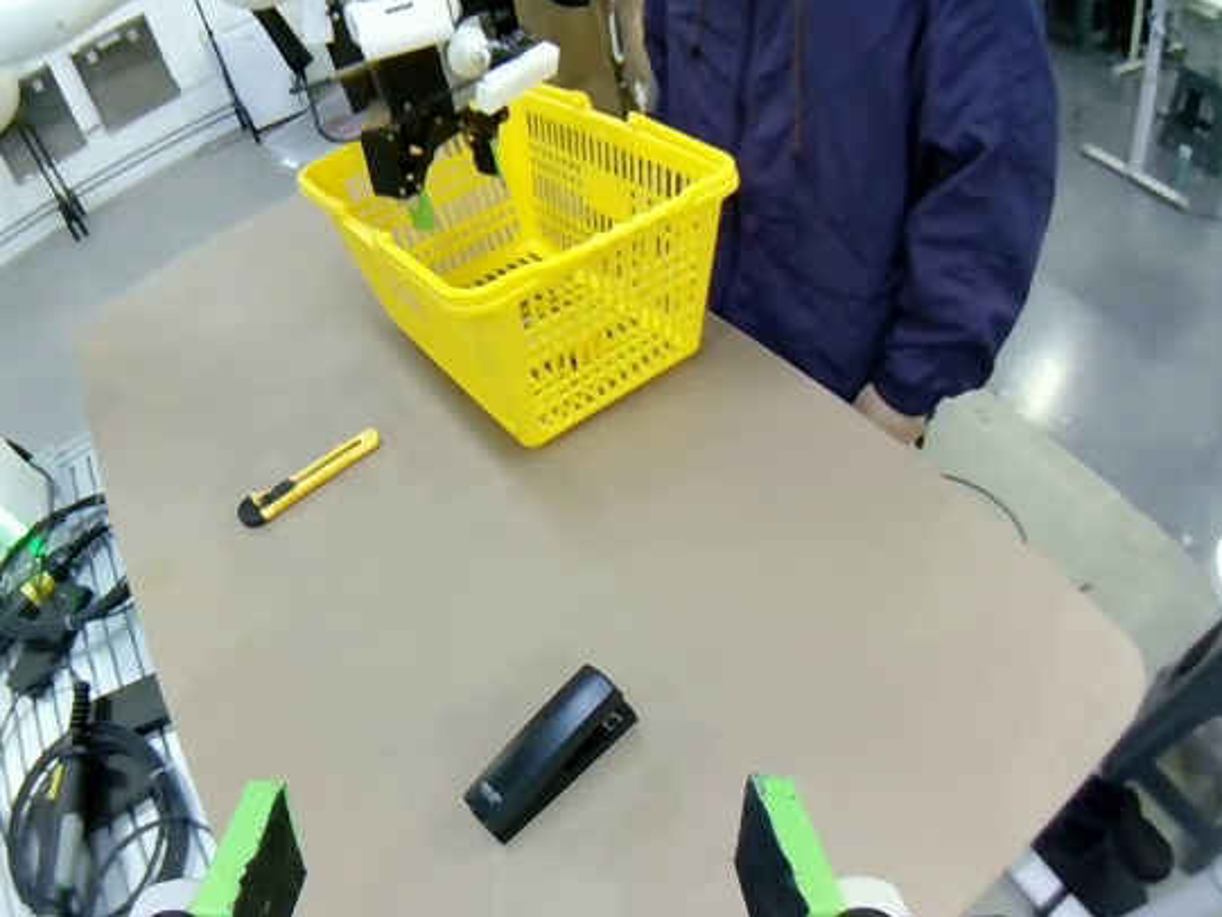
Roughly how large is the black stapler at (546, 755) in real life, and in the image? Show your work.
Real size ≈ 11.4 cm
Edges: (481, 822), (615, 687)
Size in pixels = √((615 - 481)² + (822 - 687)²) = 190 px
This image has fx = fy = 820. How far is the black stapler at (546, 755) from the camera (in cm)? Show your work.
Distance from the camera = focal length · real size / size in pixels = 820 · 11.4 / 190 = 49.2 cm
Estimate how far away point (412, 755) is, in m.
0.536
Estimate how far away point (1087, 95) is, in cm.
270.1
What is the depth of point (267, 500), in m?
0.704
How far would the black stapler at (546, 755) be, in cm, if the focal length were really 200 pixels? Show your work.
Distance from the camera = focal length · real size / size in pixels = 200 · 11.4 / 190 = 12.0 cm
